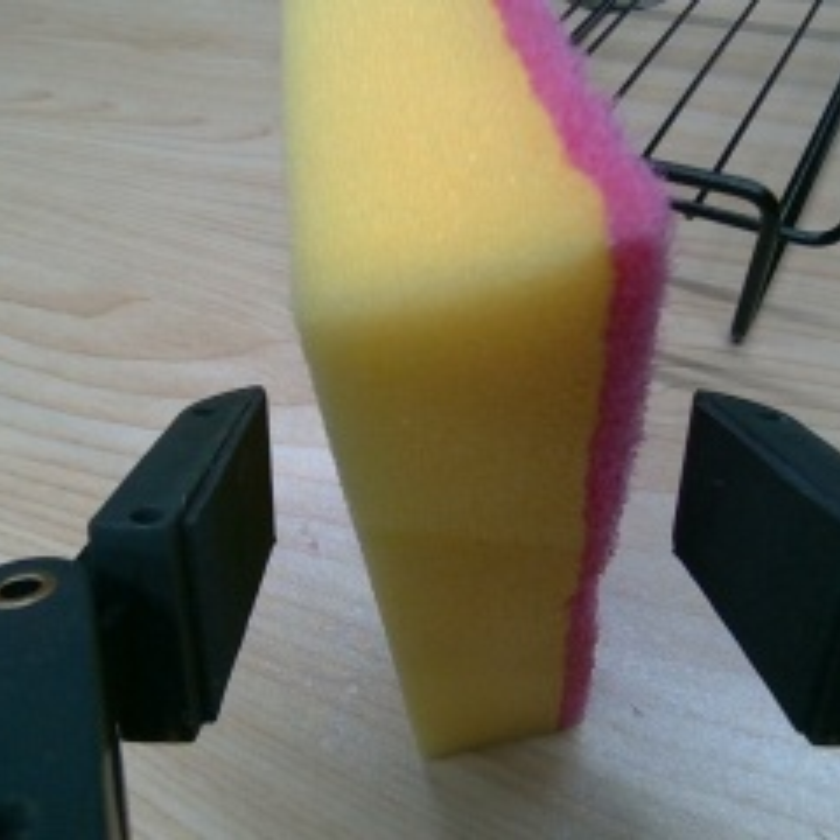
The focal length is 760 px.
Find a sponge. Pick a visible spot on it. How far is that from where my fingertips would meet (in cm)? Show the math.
Where the fingertips would meet: at (475, 464), depth ≈ 11.2 cm
Sponge: at (481, 218), depth ≈ 5.9 cm
Ahead = object depth − fingertip depth = 5.9 − 11.2 = -5.3 cm
Right of the fingertips ≈ -0.4 cm
Down from the fingertips ≈ -2.2 cm
Distance = √(ahead² + right² + down²) = √((-5.3)² + (-0.4)² + (-2.2)²) = 5.8 cm
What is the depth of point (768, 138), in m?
0.25
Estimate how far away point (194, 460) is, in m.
0.08
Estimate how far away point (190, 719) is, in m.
0.07
